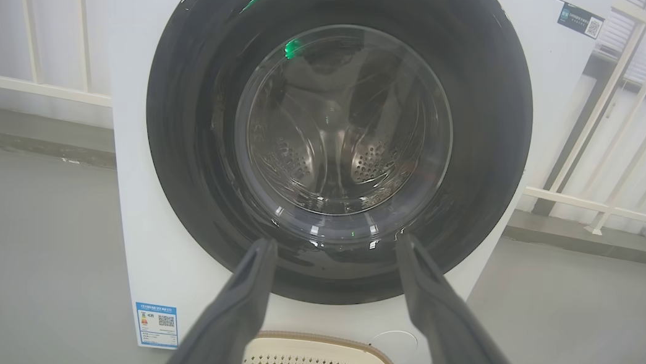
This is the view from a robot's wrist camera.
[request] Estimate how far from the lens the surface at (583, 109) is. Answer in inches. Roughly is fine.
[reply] 54 inches.
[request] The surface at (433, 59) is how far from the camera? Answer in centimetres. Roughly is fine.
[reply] 37 centimetres.
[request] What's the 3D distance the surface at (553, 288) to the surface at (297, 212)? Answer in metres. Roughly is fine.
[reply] 1.16 metres.
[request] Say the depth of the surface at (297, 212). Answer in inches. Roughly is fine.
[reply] 19 inches.
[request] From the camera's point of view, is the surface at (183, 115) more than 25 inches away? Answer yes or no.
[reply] No.
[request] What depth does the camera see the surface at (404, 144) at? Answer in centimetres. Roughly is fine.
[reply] 46 centimetres.
